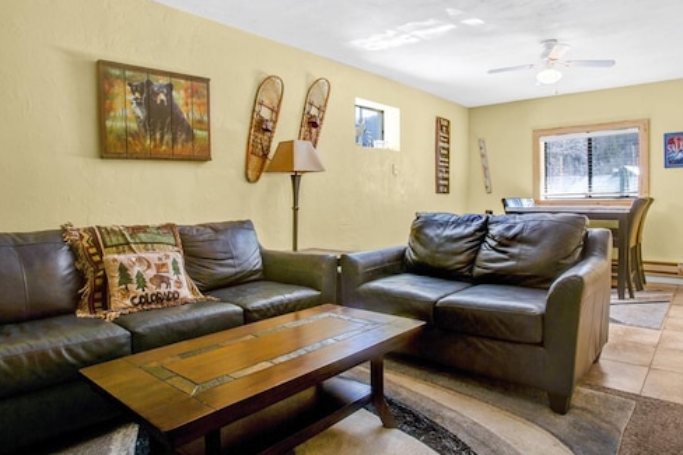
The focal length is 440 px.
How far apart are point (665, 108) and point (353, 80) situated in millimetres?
3576

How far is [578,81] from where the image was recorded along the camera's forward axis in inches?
192

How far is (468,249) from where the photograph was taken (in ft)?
9.44

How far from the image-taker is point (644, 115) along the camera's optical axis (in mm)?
4948

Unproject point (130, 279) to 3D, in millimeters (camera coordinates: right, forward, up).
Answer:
(-1059, 2301, -259)

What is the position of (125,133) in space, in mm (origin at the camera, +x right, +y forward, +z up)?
(-1338, 2807, 585)

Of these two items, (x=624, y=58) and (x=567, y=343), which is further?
(x=624, y=58)

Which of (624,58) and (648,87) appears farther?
(648,87)

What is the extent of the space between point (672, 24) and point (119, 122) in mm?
4019

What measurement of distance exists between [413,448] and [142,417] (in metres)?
1.03

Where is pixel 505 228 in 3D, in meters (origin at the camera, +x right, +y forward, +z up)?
(1.05, 2.79, -0.01)

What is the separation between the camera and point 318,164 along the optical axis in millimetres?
3460

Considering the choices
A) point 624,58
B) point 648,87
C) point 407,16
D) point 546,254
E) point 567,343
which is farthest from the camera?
point 648,87

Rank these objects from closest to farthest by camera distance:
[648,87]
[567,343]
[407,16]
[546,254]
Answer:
[567,343] → [546,254] → [407,16] → [648,87]

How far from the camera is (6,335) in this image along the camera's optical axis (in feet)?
6.08

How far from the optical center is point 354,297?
9.16 feet

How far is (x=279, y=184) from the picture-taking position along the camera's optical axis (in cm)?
373

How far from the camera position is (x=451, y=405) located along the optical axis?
6.81 feet

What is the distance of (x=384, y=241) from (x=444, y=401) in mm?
2799

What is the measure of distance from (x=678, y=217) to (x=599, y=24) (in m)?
2.81

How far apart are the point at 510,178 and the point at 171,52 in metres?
4.60

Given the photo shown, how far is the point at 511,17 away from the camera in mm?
3125
